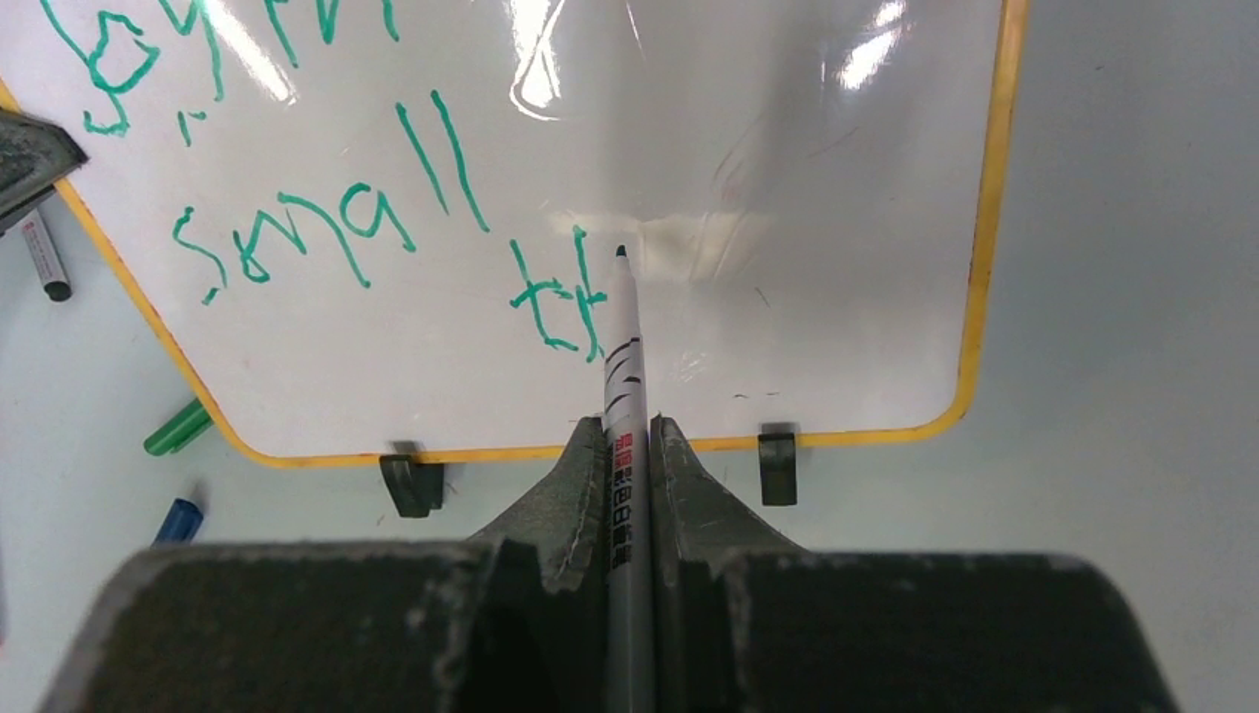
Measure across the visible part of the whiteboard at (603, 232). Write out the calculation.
Actual size ~ 30.8 cm
Opposite edges: (89, 232), (993, 232)
Size in pixels = 993 - 89 = 904 px
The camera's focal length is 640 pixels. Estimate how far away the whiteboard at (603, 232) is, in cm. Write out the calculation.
Depth = focal length * actual size / size in pixels = 640 * 30.8 / 904 = 21.8 cm
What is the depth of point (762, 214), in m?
0.199
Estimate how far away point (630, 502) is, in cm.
9.4
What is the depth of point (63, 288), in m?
0.357
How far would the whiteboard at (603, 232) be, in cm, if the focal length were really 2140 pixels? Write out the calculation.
Depth = focal length * actual size / size in pixels = 2140 * 30.8 / 904 = 72.9 cm
